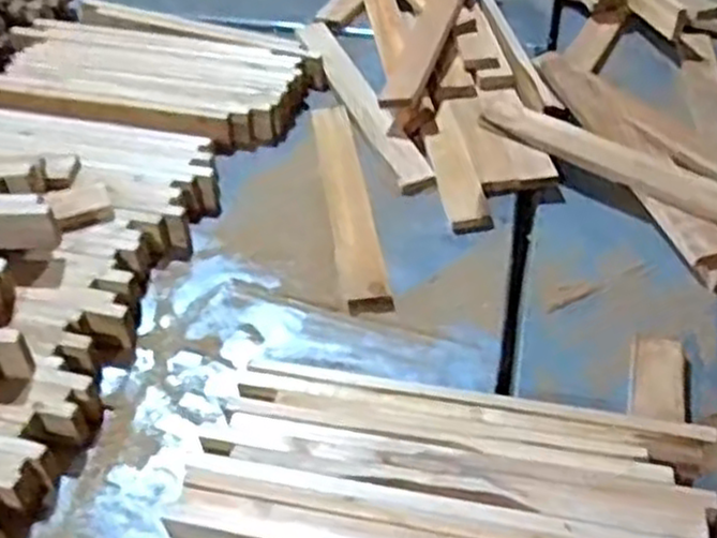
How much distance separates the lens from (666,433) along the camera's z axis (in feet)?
2.699

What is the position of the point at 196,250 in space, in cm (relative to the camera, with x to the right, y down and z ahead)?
(-22.8, -2.6, 114.4)

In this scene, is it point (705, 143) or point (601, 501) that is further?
point (705, 143)

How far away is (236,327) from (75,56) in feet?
2.120

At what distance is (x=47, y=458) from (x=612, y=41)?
1.243 metres

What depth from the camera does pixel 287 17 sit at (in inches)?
64.32

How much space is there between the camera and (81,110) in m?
1.309

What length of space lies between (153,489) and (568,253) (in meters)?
0.626

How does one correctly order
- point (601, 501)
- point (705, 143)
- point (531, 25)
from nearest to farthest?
point (601, 501)
point (705, 143)
point (531, 25)

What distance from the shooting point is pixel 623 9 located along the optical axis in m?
1.524

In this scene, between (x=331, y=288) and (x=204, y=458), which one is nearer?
(x=204, y=458)

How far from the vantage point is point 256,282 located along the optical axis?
108.5 cm

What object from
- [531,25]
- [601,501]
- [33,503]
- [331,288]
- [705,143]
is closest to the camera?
[601,501]

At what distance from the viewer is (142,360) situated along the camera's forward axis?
1.003 metres

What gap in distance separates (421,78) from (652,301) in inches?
19.79

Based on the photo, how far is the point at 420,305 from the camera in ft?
3.487

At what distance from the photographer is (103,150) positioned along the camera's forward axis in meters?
1.224

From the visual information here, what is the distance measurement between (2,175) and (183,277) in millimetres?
264

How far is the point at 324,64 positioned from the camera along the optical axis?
4.728 ft

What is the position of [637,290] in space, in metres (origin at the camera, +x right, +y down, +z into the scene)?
(0.368, 0.029, 1.071)

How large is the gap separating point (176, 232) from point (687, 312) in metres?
0.690

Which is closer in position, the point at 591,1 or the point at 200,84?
the point at 200,84

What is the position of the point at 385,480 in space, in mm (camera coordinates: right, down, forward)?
(26, 208, 799)
